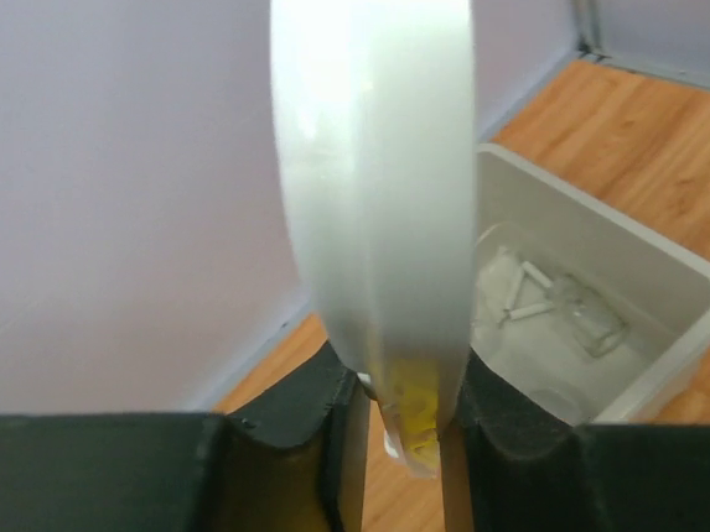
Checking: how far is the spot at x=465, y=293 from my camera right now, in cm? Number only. 7.2
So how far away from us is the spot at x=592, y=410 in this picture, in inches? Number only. 18.3
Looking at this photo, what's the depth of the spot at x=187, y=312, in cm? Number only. 63.6
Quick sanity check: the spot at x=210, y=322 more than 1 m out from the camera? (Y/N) N
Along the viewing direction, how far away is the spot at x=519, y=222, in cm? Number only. 55.4
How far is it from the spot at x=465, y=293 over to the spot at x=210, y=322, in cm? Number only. 61.9
